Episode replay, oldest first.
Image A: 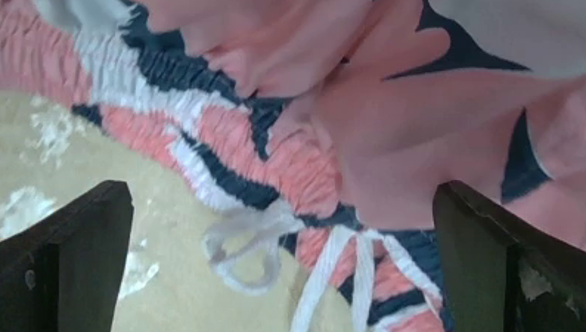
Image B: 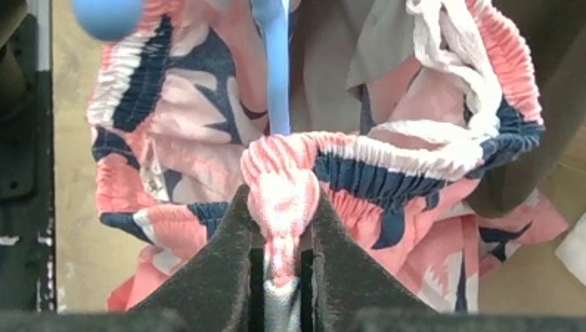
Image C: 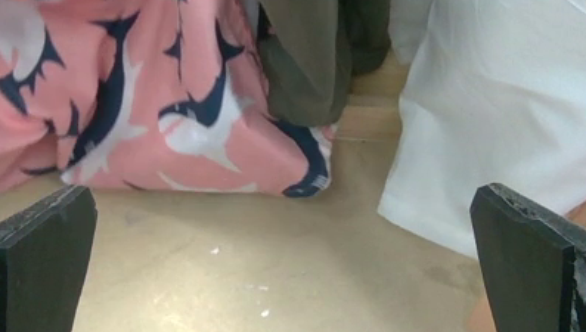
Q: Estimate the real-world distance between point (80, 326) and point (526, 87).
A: Around 39.2 cm, point to point.
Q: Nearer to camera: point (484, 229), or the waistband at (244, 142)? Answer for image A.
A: Should be point (484, 229).
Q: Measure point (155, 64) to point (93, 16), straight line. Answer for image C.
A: I get 5.9 cm.
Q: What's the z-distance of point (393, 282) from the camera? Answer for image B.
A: Its depth is about 8.9 cm.
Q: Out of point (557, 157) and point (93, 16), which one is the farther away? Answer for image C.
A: Point (93, 16) is farther.
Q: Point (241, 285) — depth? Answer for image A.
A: Looks like 24.0 cm.
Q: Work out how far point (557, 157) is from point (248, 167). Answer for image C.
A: About 23.2 cm, straight-line.
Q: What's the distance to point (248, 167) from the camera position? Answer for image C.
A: About 52.0 cm from the camera.
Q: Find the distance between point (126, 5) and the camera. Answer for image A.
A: It's roughly 15.7 cm from the lens.
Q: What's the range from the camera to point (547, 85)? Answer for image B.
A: Its depth is about 32.7 cm.
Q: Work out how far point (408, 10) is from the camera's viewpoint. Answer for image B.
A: I'd say 17.3 cm.
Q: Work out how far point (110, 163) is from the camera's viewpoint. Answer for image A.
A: Point (110, 163) sits about 22.1 cm away.
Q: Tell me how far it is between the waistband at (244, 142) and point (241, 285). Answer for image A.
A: Roughly 7.0 cm.
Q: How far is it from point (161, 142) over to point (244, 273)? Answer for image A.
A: I'd say 5.9 cm.
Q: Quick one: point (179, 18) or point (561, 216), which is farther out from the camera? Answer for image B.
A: The farther one is point (561, 216).
